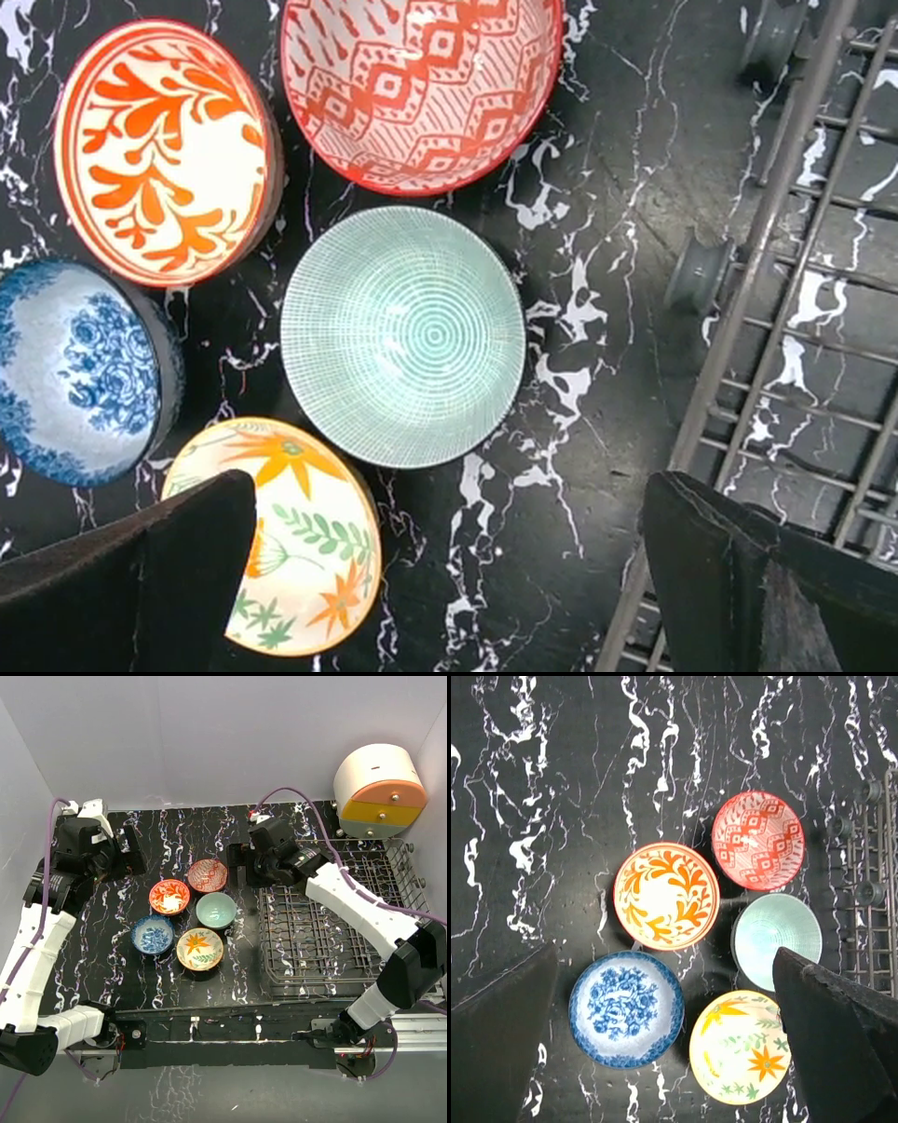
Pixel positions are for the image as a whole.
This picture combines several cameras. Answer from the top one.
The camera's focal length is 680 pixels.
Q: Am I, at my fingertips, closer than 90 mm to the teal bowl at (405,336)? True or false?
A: false
